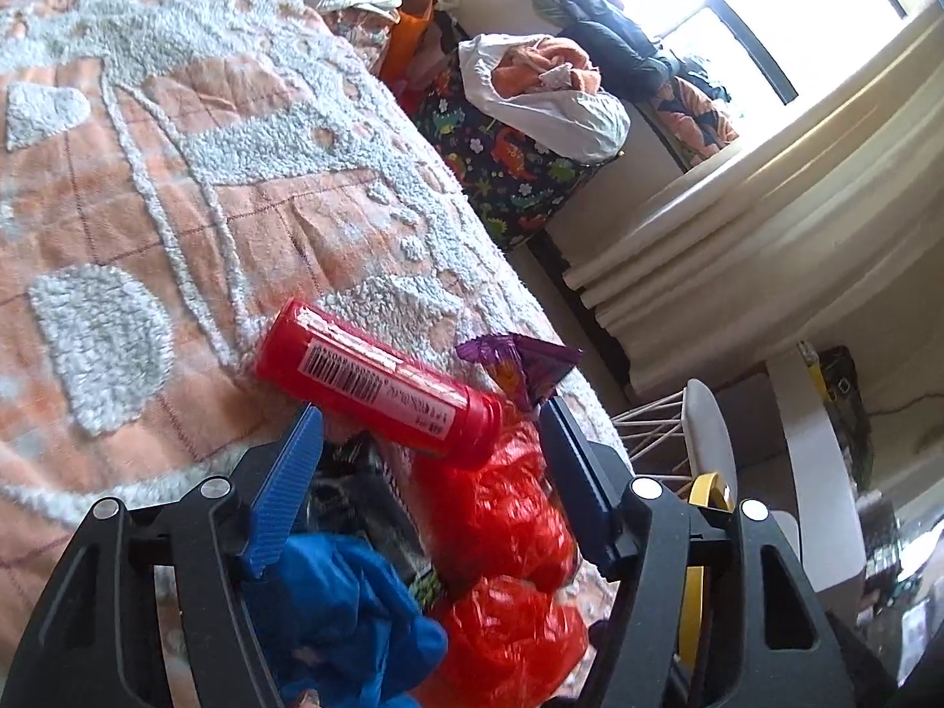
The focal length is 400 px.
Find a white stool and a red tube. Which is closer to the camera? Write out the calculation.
White stool: at (710, 439), depth ≈ 69.0 cm
Red tube: at (378, 384), depth ≈ 13.1 cm
Compare the depths: 13.1 < 69.0
Answer: red tube
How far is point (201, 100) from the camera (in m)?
0.166
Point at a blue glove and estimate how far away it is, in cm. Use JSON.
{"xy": [349, 622], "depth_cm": 7.8}
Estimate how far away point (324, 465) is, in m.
0.123
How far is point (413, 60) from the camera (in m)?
1.256
